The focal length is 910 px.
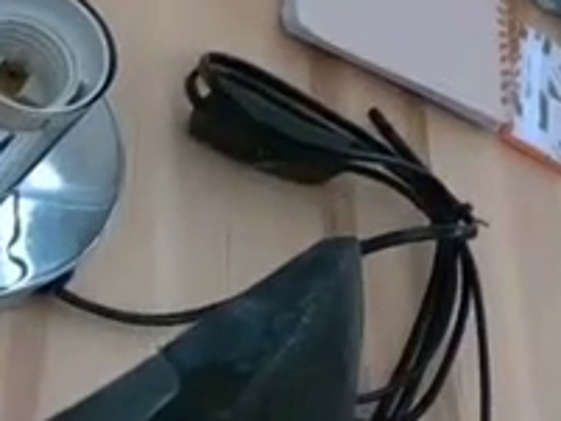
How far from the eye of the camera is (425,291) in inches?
15.05

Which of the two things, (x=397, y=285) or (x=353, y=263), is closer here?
(x=353, y=263)

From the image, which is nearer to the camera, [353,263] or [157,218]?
[353,263]

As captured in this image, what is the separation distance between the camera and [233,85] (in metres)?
0.340

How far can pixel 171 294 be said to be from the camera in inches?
12.71

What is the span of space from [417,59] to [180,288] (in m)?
0.163

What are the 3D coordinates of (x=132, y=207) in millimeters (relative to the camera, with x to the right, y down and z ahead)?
(-49, -2, 326)

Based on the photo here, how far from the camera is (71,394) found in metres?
0.295

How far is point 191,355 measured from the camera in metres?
0.078

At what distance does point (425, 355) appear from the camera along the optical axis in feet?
1.168

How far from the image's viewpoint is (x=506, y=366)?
0.391m

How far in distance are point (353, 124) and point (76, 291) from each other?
0.436ft

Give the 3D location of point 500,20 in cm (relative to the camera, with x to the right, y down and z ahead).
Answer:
(11.7, -10.1, 46.4)

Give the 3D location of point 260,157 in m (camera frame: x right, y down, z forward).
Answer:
(-0.006, -0.020, 0.349)

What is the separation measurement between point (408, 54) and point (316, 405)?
0.342 meters

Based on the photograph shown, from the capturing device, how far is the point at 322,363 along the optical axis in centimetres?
8.8

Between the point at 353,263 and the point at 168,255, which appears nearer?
the point at 353,263

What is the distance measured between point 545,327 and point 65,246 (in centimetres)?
22.6

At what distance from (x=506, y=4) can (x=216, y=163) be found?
0.691ft

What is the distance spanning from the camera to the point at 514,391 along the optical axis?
1.276 ft

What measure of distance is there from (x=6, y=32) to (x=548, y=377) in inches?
10.83
